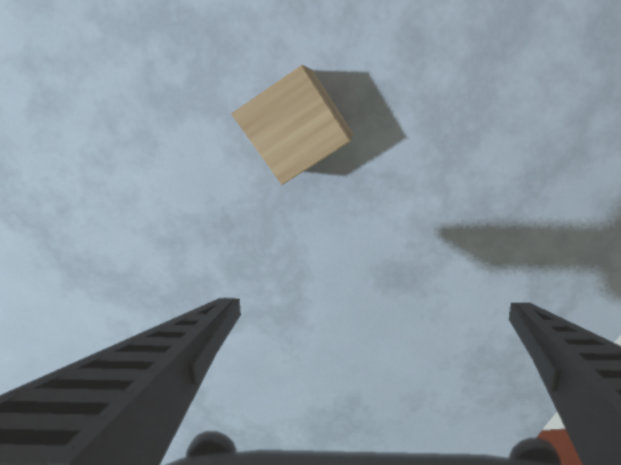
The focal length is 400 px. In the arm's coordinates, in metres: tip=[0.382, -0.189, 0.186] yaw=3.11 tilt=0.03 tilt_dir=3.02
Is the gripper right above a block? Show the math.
Block: at (293, 124)
Going straight down, the gripper lands at: (370, 211)
Gap right in the image ≈ -0.030 m
Gap up in the image ≈ 0.044 m
Image right, in the arm's axes = (cos(yaw), sin(yaw)) = (cos(3.11), sin(3.11)) = (-1.000, 0.032)
Image up, in the arm's axes = (-sin(yaw), cos(yaw)) = (-0.032, -1.000)
Move = gap right · image right + gap up · image up = -0.030 · (-1.000, 0.032) + 0.044 · (-0.032, -1.000) = (0.029, -0.045) m
Target = tip + move = (0.382, -0.189) + (0.029, -0.045) = (0.411, -0.234) m
Length of the move = √(0.029² + (-0.045)²) = 0.054 m
Lined up (within 0.02 m)? 0.054 ≥ 0.02, so no
